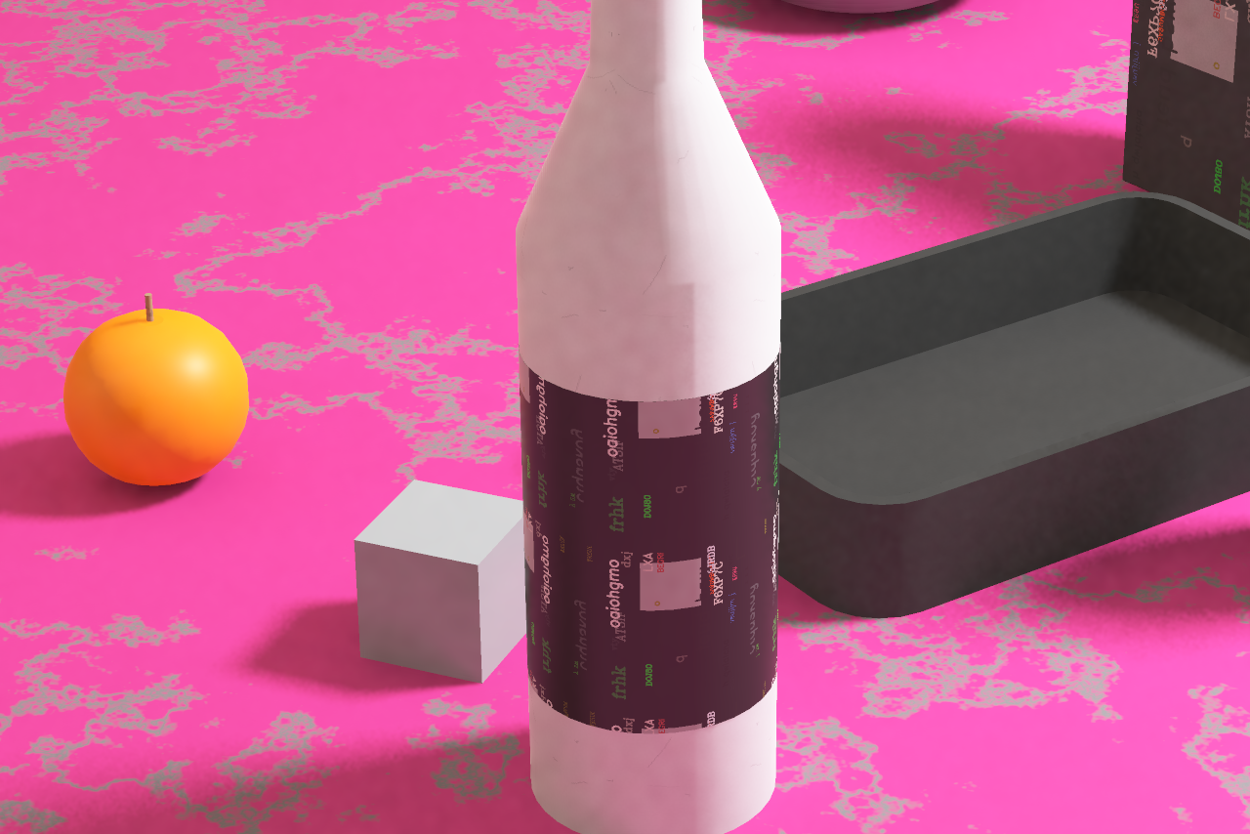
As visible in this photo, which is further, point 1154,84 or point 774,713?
point 1154,84

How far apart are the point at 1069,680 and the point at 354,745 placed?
0.762 feet

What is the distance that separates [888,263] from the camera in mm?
1306

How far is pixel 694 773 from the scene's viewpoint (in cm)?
102.9

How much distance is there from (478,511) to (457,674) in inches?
2.13

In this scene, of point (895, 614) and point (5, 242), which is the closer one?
point (895, 614)

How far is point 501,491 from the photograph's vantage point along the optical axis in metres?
1.239

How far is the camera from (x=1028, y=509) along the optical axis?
1.171 metres

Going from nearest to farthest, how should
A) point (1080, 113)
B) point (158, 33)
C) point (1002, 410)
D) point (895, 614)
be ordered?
point (895, 614), point (1002, 410), point (1080, 113), point (158, 33)

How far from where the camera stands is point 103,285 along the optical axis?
139.8 cm

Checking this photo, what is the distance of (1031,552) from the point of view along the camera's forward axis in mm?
1180

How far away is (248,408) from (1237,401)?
1.153 ft

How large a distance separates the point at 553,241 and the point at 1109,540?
0.316 m

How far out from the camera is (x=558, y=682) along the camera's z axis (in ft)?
3.369

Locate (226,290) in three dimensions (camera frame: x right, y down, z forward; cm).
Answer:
(-16.1, -5.1, 139.3)

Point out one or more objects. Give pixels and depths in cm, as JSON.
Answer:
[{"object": "tray", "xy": [1005, 388], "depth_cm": 130.1}]

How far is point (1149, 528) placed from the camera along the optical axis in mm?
1209

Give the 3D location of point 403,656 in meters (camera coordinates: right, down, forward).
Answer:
(-0.072, 0.078, 1.131)
